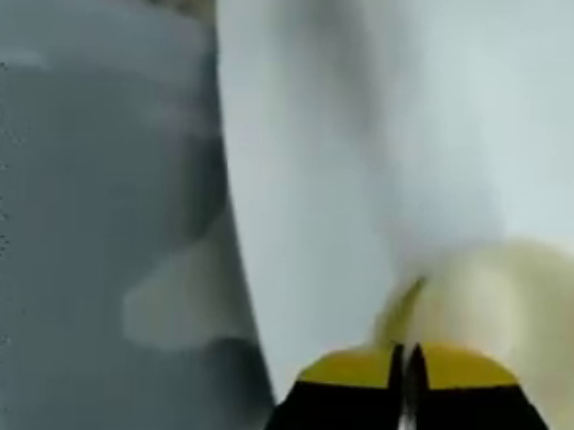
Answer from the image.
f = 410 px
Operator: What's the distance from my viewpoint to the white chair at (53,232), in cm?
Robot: 21 centimeters
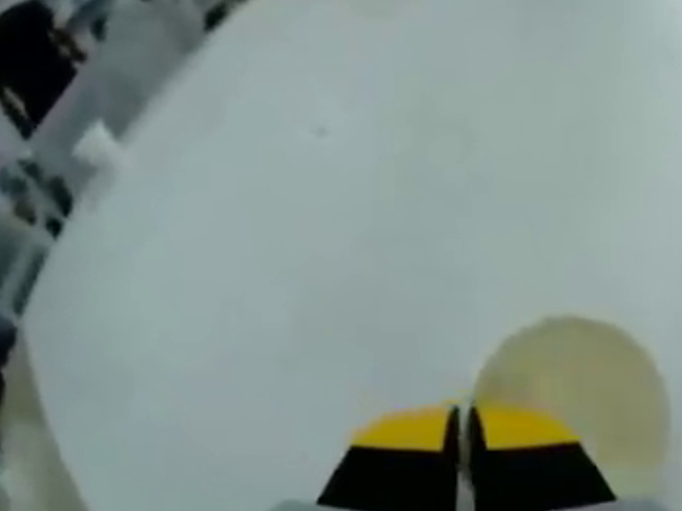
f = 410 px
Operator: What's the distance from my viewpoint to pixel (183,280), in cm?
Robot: 41 centimeters
